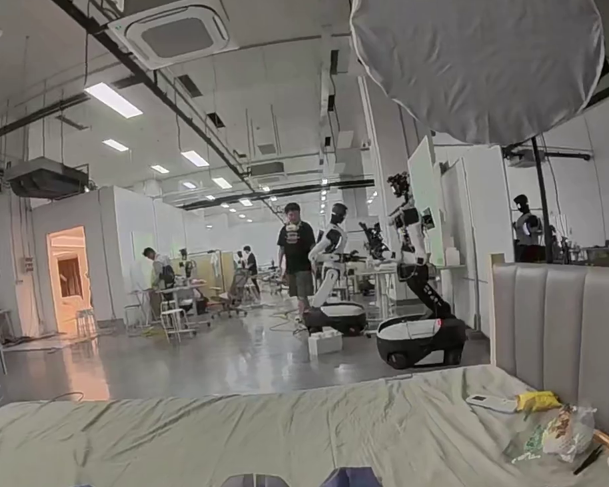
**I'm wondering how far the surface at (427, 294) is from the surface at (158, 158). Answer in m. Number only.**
6.88

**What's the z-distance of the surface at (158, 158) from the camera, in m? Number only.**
7.90

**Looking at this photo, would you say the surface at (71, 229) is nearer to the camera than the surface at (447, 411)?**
no

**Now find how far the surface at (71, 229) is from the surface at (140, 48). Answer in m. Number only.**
5.15

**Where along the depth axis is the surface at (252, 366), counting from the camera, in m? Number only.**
3.42

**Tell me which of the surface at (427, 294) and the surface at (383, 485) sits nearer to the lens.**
surface at (383, 485)

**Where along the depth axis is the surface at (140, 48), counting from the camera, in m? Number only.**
3.30

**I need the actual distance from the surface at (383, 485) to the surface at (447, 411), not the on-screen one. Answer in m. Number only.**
0.37

